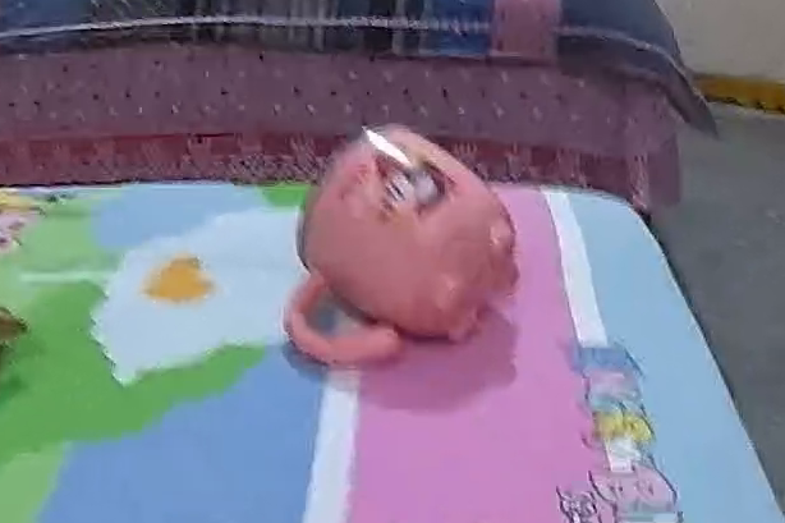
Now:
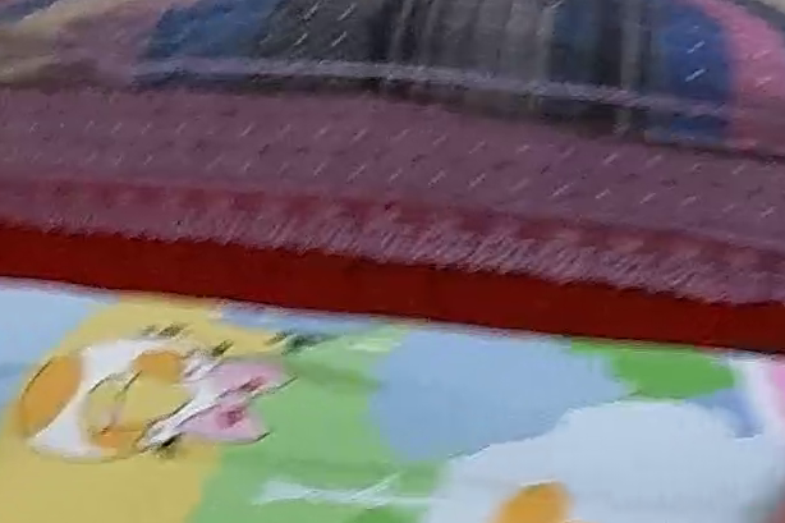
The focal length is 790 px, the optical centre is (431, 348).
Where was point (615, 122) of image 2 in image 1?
[391, 44]
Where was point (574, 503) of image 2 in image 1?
[202, 267]
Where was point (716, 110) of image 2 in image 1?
[480, 26]
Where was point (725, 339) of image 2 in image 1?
hidden
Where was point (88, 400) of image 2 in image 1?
out of view
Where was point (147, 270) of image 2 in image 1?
hidden
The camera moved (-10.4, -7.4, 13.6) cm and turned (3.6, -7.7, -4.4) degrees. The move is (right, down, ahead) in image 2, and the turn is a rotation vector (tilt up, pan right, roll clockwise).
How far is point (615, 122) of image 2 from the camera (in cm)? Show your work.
Match in image 1: (391, 44)
Lens distortion: too large to triangulate
Depth ≈ 86.8 cm
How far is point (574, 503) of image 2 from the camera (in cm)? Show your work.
Match in image 1: (202, 267)
Lens distortion: too large to triangulate
Depth ≈ 25.5 cm
